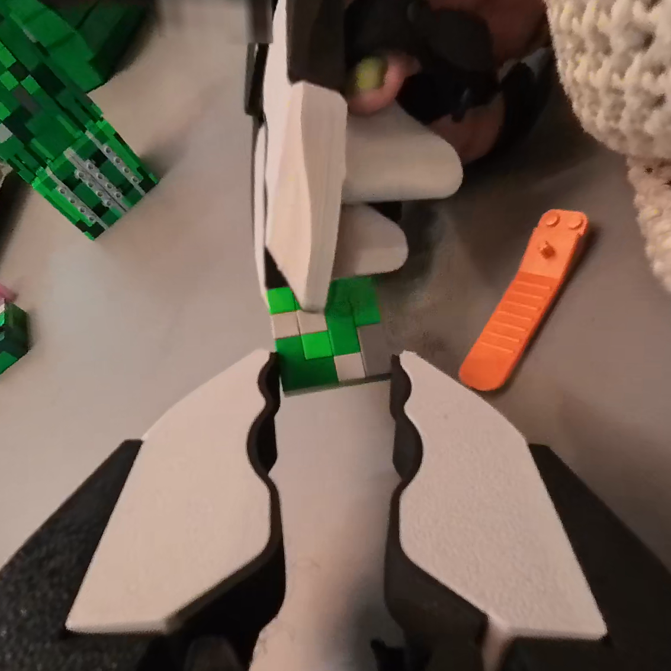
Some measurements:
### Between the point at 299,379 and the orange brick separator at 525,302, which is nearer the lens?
the point at 299,379

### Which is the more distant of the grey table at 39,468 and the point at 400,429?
the grey table at 39,468

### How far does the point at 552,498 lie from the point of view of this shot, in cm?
7.9 cm

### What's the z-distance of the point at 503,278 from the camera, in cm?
18.6 cm

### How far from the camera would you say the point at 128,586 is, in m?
0.062 m

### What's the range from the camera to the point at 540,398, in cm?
15.2 cm

